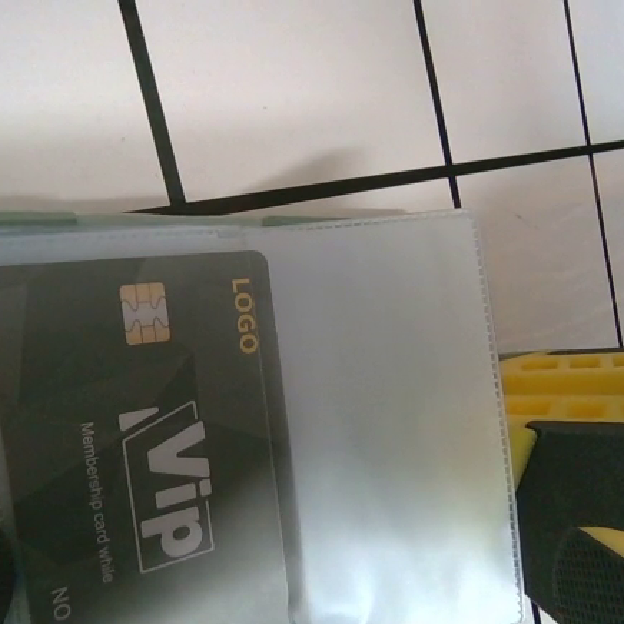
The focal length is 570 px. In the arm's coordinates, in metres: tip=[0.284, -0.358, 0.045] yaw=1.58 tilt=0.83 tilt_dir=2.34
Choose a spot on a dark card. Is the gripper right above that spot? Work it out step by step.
Dark card: at (135, 473)
Going straight down, the gripper lands at: (216, 528)
Offset right in the image ≈ -0.016 m
Offset up in the image ≈ 0.012 m
Image right, in the arm's axes = (cos(yaw), sin(yaw)) = (cos(1.58), sin(1.58)) = (-0.009, 1.000)
Image up, in the arm's axes = (-sin(yaw), cos(yaw)) = (-1.000, -0.009)
Move = offset right × image right + offset up × image up = -0.016 × (-0.009, 1.000) + 0.012 × (-1.000, -0.009) = (-0.012, -0.016) m
New position = tip + move = (0.284, -0.358) + (-0.012, -0.016) = (0.272, -0.374) m
Length of the move = √((-0.012)² + (-0.016)²) = 0.02000 m
Lined up (within 0.02 m)? 0.02000 ≥ 0.02, so no
